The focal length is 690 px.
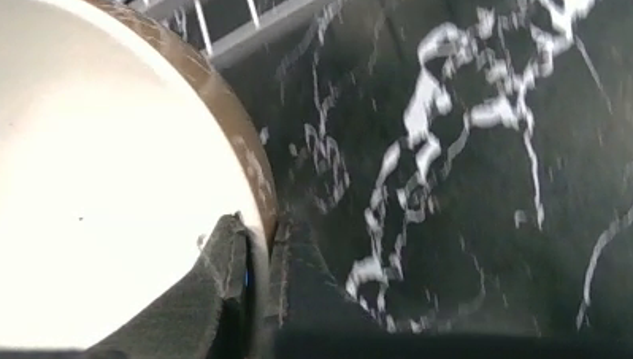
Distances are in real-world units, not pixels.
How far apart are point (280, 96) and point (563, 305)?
0.510ft

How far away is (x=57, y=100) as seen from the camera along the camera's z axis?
6.52 inches

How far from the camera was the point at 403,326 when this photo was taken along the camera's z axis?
0.288 meters

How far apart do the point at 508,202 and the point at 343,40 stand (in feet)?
0.344

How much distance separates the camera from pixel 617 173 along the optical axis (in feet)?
0.838

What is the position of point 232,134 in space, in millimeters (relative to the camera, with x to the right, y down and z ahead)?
(-16, -8, 128)

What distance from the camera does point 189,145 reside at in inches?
6.42

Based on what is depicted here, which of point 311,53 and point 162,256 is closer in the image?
point 162,256

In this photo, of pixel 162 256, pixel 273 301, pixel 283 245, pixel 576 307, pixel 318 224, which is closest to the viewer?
pixel 273 301

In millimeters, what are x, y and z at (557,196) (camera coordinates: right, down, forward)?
(92, 6, 265)

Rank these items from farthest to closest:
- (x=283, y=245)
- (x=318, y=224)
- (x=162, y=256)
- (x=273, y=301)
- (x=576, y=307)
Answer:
(x=318, y=224) → (x=576, y=307) → (x=162, y=256) → (x=283, y=245) → (x=273, y=301)

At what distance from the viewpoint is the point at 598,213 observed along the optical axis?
0.257 m

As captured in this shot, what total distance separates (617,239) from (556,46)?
0.253ft

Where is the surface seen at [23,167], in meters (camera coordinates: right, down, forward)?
(-0.075, -0.003, 0.175)

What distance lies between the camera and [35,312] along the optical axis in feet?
0.580

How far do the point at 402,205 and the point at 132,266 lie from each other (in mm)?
143

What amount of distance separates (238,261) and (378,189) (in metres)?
0.191

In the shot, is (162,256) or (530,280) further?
(530,280)

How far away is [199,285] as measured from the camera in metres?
0.101

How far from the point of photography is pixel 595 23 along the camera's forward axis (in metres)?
0.264

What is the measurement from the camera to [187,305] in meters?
0.092

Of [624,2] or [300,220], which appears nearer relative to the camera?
[624,2]

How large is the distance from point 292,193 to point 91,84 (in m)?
0.167
